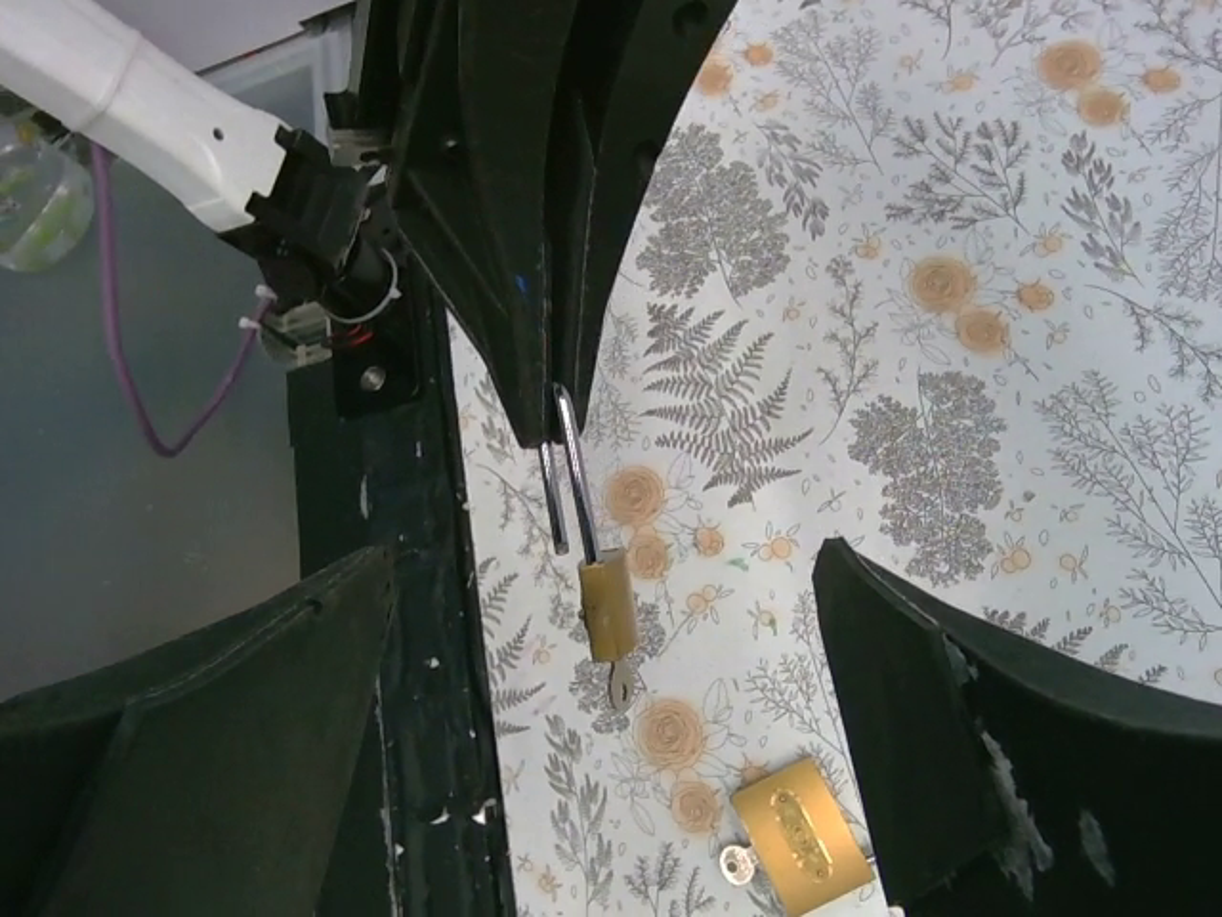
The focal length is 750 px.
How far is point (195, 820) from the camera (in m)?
0.079
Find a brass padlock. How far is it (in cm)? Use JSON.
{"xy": [804, 845], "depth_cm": 39.0}
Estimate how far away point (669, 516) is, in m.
0.475
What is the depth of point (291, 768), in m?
0.102
